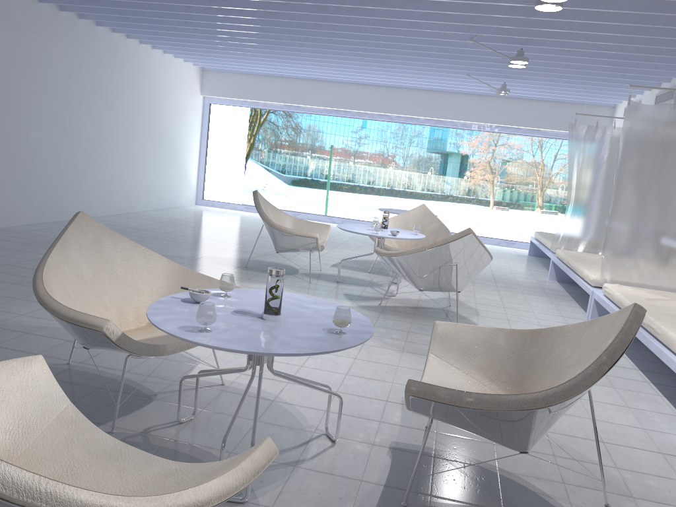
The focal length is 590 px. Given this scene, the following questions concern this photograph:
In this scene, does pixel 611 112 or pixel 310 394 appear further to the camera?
pixel 611 112

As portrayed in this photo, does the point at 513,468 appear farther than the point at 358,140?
No

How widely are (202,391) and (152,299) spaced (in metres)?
0.51

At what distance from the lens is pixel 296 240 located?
207 inches

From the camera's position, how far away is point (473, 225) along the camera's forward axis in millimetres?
11665

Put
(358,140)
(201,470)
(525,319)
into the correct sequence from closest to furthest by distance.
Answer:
(201,470)
(525,319)
(358,140)

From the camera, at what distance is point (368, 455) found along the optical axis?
231cm

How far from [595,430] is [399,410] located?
92 cm

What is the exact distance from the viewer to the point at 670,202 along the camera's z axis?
4.69m

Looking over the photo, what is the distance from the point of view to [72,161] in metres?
7.35

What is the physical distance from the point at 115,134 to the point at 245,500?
24.0 ft

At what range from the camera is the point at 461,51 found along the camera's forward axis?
6.59 m

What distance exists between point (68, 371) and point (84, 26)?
5870mm

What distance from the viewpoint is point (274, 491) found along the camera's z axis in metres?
1.99

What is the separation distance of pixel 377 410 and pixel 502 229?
9421mm

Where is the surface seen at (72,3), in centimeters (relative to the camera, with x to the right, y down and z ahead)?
(-288, -270, 634)

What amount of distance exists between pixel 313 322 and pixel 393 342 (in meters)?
1.76

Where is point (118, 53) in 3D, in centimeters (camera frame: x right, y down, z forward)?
(-299, -273, 798)

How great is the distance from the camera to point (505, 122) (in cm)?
961

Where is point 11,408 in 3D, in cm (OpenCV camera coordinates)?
(-87, 41, 156)

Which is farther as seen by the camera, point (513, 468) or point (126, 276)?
point (126, 276)

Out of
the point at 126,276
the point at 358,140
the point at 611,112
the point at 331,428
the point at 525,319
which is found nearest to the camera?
the point at 331,428

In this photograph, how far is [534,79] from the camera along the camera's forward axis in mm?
7778
